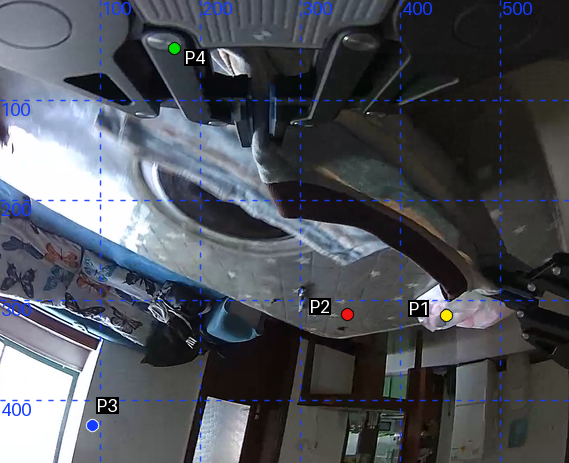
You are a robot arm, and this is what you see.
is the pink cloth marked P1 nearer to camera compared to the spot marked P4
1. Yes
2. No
2.
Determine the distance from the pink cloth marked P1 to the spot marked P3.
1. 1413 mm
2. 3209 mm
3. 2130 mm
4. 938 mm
3.
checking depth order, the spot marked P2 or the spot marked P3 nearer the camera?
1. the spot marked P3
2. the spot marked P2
2.
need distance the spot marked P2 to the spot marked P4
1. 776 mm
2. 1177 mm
1.
